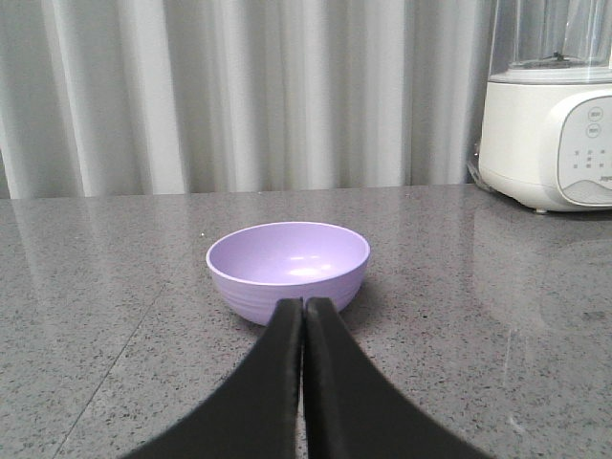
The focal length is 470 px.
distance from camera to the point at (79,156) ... 783 millimeters
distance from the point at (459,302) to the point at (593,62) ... 400 millimeters
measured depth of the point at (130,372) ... 335 millimeters
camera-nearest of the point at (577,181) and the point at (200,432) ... the point at (200,432)
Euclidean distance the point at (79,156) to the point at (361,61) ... 482 millimeters
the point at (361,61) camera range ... 750 millimeters
